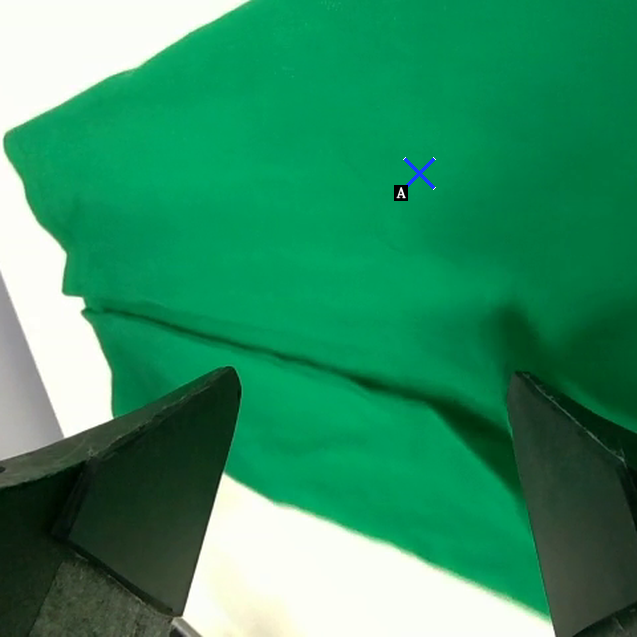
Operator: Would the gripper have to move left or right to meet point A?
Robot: In the photo, point A is found to the right of the gripper.
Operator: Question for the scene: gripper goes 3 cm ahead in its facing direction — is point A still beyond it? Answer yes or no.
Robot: yes
